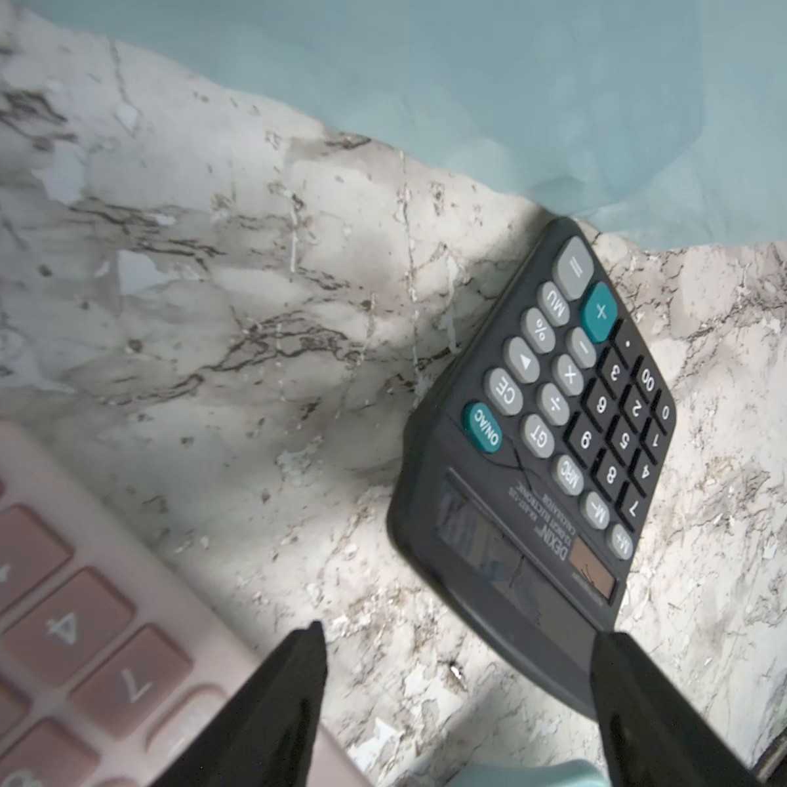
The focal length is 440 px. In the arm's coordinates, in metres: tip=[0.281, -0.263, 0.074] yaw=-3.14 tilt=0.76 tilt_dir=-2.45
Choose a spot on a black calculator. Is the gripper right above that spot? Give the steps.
Black calculator: at (540, 427)
Where the gripper would land: (350, 567)
Error right in the picture ≈ 0.052 m
Error up in the picture ≈ 0.042 m
Picture right, in the arm's axes = (cos(yaw), sin(yaw)) = (cos(-3.14), sin(-3.14)) = (-1.000, -0.002)
Picture up, in the arm's axes = (-sin(yaw), cos(yaw)) = (0.002, -1.000)
Move = error right × picture right + error up × picture up = 0.052 × (-1.000, -0.002) + 0.042 × (0.002, -1.000) = (-0.052, -0.042) m
Goal = tip + move = (0.281, -0.263) + (-0.052, -0.042) = (0.229, -0.305) m
Length of the move = √((-0.052)² + (-0.042)²) = 0.067 m
Lined up (within 0.02 m)? 0.067 ≥ 0.02, so no
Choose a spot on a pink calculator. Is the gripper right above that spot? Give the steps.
Pink calculator: at (25, 660)
Where the gripper would land: (350, 567)
Error right in the picture ≈ -0.074 m
Error up in the picture ≈ 0.003 m
Picture right, in the arm's axes = (cos(yaw), sin(yaw)) = (cos(-3.14), sin(-3.14)) = (-1.000, -0.002)
Picture up, in the arm's axes = (-sin(yaw), cos(yaw)) = (0.002, -1.000)
Move = error right × picture right + error up × picture up = -0.074 × (-1.000, -0.002) + 0.003 × (0.002, -1.000) = (0.074, -0.003) m
Goal = tip + move = (0.281, -0.263) + (0.074, -0.003) = (0.355, -0.266) m
Length of the move = √(0.074² + (-0.003)²) = 0.074 m
Lined up (within 0.02 m)? 0.074 ≥ 0.02, so no
